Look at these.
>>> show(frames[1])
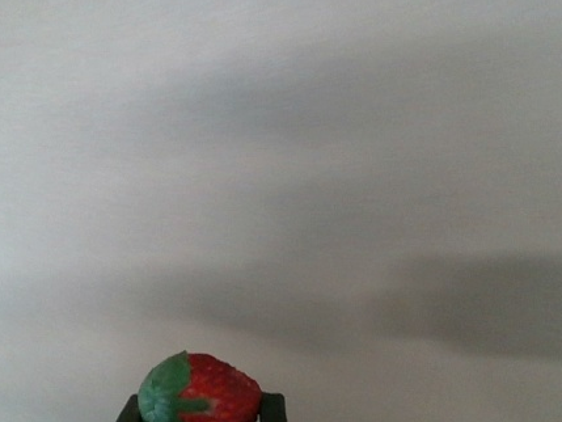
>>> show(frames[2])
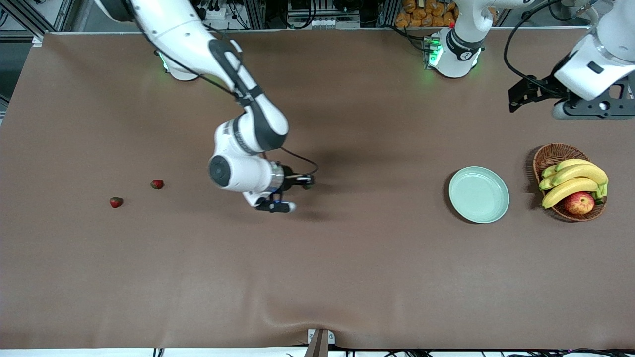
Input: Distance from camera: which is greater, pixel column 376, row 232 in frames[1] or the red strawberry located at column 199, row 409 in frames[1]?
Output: pixel column 376, row 232 in frames[1]
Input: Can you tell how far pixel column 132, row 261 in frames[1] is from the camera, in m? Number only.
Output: 0.267
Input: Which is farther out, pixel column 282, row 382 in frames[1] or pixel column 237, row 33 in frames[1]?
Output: pixel column 282, row 382 in frames[1]
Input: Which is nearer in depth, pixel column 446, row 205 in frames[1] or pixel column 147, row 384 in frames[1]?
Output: pixel column 147, row 384 in frames[1]
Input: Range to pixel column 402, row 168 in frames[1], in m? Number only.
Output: 0.192
